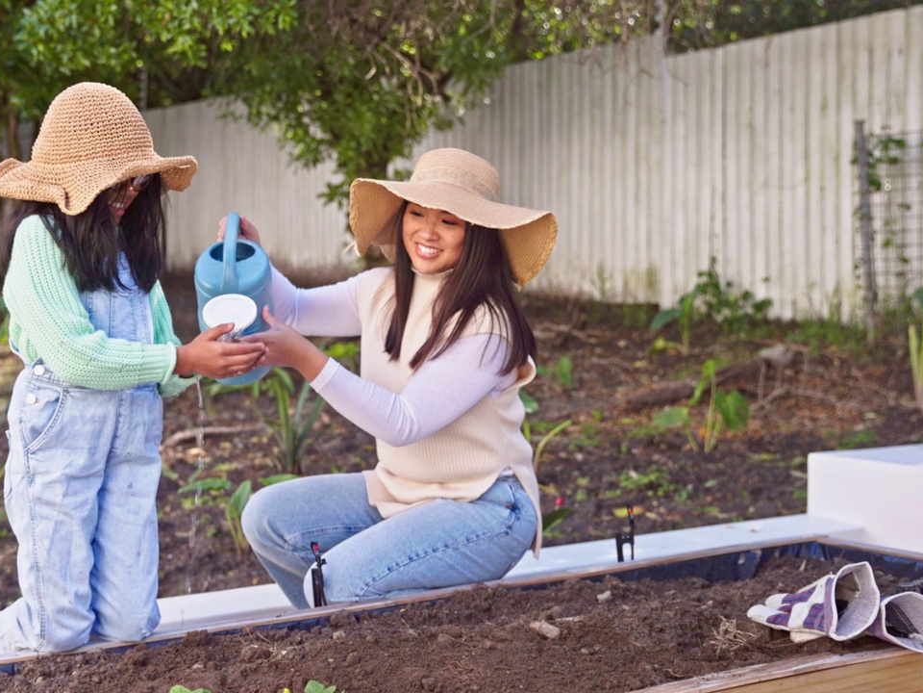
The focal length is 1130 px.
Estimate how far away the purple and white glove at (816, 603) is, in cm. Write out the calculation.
Endpoints: (746, 615), (871, 566)
True span ≈ 24.4 cm
Span in the image = √((871 − 746)² + (615 − 566)²) = 134 px
Depth = focal length × true span ÷ span in the image = 1130 × 24.4 ÷ 134 = 205.8 cm
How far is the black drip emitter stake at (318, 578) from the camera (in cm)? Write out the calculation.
Endpoints: (317, 542), (320, 607)
True span ≈ 14.3 cm
Span in the image = √((320 − 317)² + (607 − 542)²) = 65 px
Depth = focal length × true span ÷ span in the image = 1130 × 14.3 ÷ 65 = 248.6 cm
